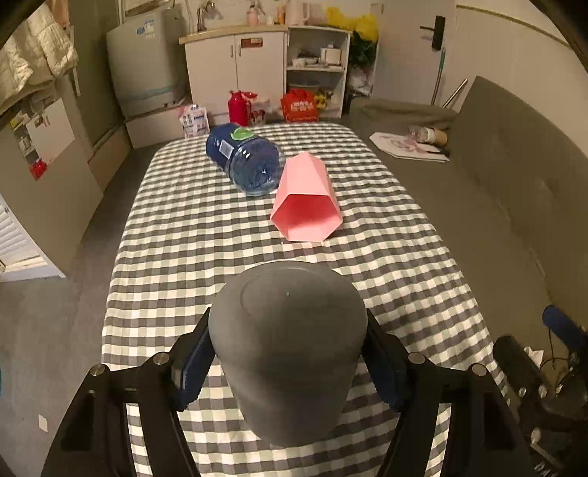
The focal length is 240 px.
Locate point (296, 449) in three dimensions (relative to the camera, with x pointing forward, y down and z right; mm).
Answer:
(120, 154, 3)

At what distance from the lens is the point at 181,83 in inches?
52.81

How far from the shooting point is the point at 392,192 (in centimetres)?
31.0

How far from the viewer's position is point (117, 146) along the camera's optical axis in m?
1.279

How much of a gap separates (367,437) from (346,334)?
0.425 ft

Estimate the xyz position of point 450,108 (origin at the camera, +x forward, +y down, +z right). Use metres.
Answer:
(0.956, -0.746, 0.885)

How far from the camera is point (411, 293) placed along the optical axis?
0.681 feet

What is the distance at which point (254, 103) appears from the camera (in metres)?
1.339

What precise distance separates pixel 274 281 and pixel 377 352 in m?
0.053

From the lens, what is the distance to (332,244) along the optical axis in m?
0.247

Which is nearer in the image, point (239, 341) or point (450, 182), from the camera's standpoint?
point (239, 341)

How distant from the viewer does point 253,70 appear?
1368 millimetres

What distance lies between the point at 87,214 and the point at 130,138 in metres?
0.840

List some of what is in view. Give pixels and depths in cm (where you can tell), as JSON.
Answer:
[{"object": "checkered table", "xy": [205, 235], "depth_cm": 24.9}, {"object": "blue water bottle", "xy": [245, 160]}, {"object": "pink hexagonal cup", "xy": [306, 200]}, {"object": "dark grey cup", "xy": [289, 345], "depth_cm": 7.4}]

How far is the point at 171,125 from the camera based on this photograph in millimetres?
1449

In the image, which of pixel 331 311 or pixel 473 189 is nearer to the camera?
pixel 331 311

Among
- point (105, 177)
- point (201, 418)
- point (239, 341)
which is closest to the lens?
point (239, 341)

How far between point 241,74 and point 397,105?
1.145 meters
